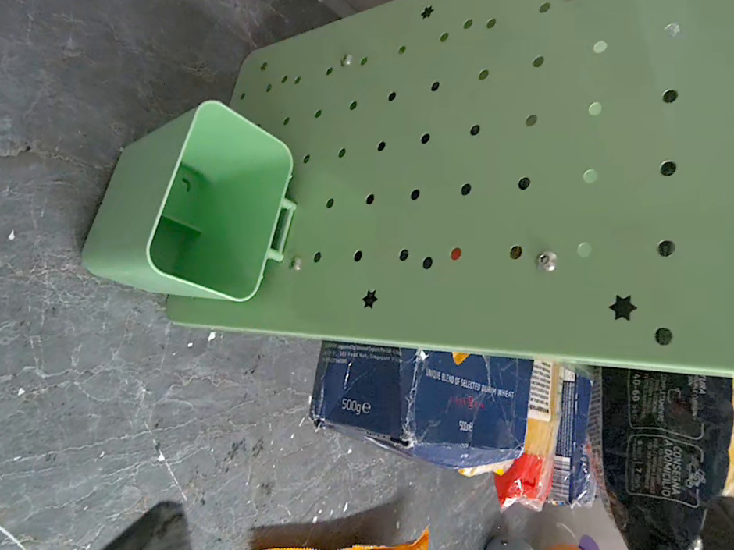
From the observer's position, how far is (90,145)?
1.132ft

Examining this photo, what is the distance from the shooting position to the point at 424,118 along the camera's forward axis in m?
0.273

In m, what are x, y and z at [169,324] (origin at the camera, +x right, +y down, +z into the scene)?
(-0.128, 0.029, 0.382)

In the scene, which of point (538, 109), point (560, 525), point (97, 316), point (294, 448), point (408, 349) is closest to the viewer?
point (538, 109)

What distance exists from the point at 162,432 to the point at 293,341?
4.60 inches

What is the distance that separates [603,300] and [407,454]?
0.434ft

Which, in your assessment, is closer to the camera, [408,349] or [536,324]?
[536,324]

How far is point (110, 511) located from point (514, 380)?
0.262 meters

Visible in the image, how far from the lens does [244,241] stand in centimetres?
32.3

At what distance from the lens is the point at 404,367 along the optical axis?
263 mm

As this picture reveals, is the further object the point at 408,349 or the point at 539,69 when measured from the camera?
the point at 408,349

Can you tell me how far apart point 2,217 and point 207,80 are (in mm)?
154

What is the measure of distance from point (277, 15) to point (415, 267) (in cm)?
29.6

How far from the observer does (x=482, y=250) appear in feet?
0.740

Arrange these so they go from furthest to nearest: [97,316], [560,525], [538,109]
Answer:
1. [560,525]
2. [97,316]
3. [538,109]

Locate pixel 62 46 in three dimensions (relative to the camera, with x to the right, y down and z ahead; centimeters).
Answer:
(-17.5, -12.7, 33.2)

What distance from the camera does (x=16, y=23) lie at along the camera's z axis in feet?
1.037

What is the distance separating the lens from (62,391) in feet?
1.107

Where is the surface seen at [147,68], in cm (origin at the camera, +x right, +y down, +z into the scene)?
(-14.2, -13.0, 36.8)

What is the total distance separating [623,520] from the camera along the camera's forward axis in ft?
0.695

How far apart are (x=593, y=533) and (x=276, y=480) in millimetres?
595

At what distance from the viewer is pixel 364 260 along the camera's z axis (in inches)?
10.67

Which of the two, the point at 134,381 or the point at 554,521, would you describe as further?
the point at 554,521
